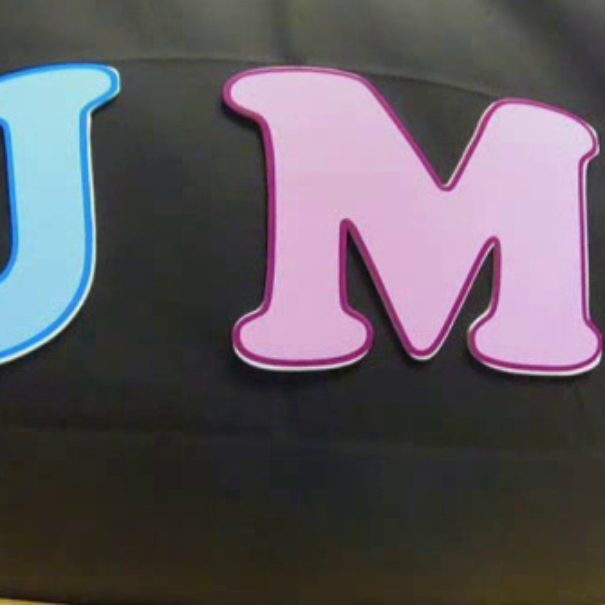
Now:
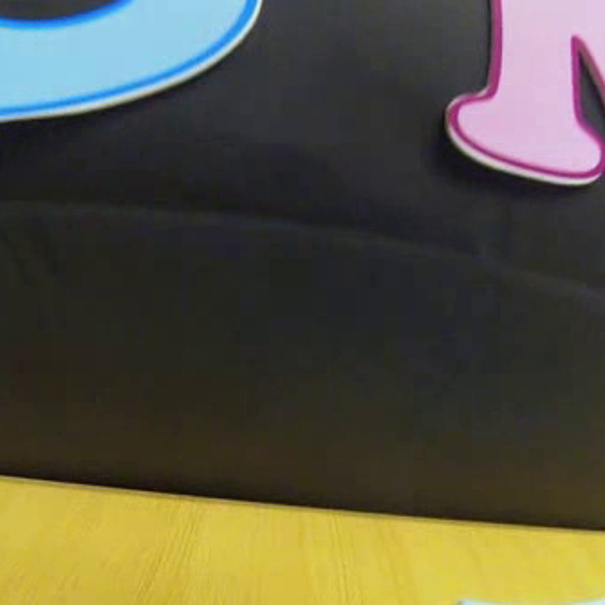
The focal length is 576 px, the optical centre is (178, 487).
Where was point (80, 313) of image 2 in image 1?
[16, 493]
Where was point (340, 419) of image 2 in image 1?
[204, 553]
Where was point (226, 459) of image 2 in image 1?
[131, 583]
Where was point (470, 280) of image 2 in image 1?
[275, 452]
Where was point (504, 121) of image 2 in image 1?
[277, 330]
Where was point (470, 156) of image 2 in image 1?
[253, 365]
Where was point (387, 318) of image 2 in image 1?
[219, 485]
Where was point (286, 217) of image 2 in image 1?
[135, 426]
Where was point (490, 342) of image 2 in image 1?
[301, 491]
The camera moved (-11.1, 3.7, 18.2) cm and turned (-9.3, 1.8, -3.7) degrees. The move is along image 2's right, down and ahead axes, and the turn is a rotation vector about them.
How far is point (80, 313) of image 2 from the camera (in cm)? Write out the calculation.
Match in image 1: (16, 493)
Lens distortion: too large to triangulate
Estimated depth ≈ 36.6 cm
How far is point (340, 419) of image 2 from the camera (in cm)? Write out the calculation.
Match in image 1: (204, 553)
Lens distortion: too large to triangulate
Estimated depth ≈ 40.1 cm
